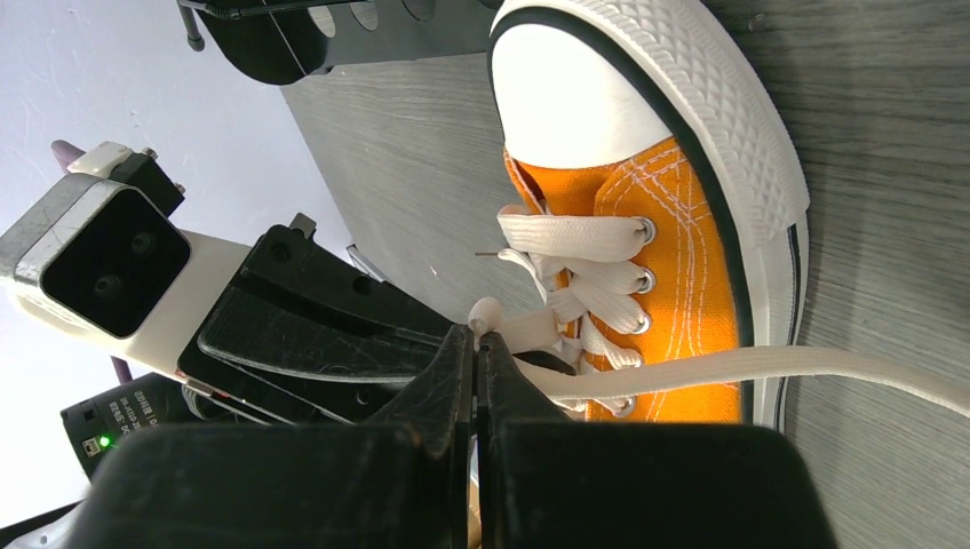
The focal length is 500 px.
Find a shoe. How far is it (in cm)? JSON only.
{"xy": [651, 159], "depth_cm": 12.1}
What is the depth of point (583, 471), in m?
0.032
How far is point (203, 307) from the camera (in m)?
0.179
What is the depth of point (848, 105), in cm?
11.3
